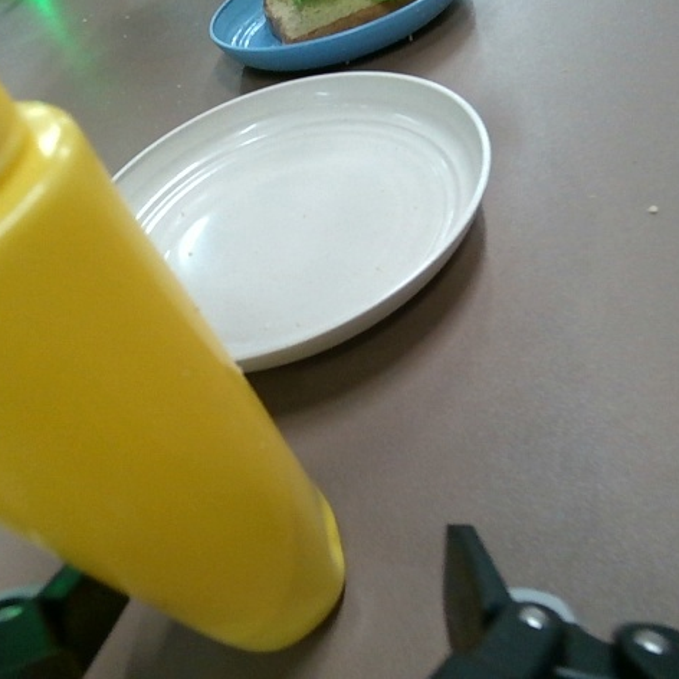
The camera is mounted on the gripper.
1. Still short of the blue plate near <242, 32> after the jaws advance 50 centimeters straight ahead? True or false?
false
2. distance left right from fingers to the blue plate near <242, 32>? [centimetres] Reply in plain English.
For the blue plate near <242, 32>: 5.5 centimeters to the left.
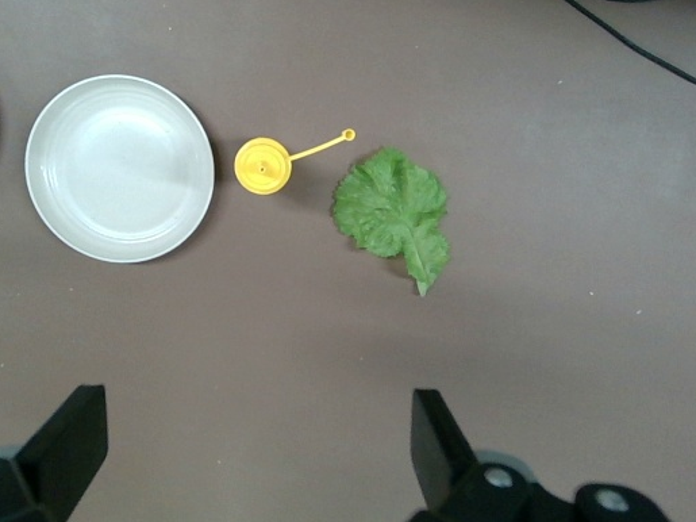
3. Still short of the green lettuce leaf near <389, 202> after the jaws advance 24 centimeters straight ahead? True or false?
true
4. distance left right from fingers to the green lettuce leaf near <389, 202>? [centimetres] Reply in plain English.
For the green lettuce leaf near <389, 202>: 11.6 centimeters to the right.
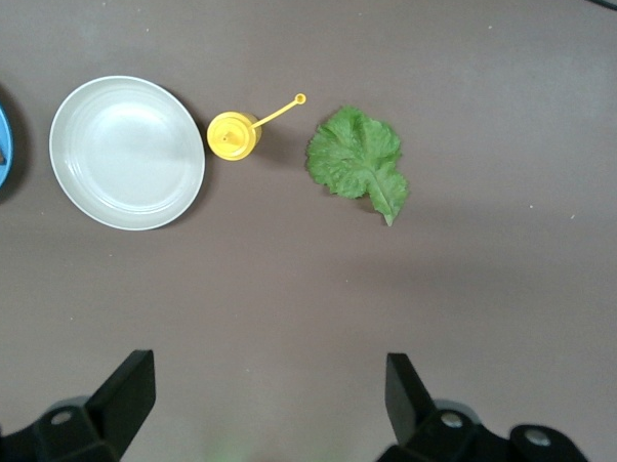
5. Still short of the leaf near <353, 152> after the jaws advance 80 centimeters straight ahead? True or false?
false
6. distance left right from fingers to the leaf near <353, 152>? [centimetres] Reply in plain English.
For the leaf near <353, 152>: 8.5 centimeters to the right.
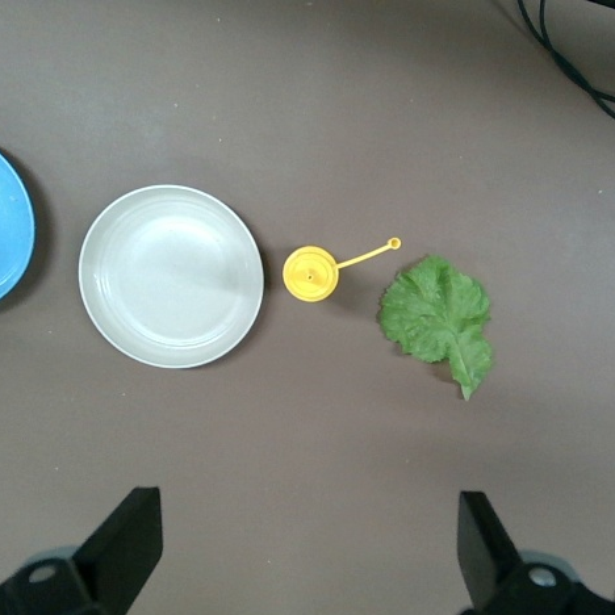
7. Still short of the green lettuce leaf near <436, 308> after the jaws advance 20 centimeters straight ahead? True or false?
true
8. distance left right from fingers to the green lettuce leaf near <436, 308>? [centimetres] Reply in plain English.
For the green lettuce leaf near <436, 308>: 11.6 centimeters to the right.
